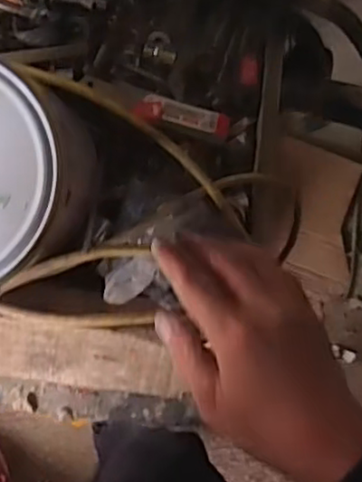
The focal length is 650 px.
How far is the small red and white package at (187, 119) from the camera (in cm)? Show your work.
Edges: (133, 105), (230, 129)
Real size ≈ 8.5 cm
Size in the image = √((230 - 133)² + (129 - 105)²) = 100 px
Distance = focal length · real size / size in the image = 650 · 8.5 / 100 = 55.2 cm
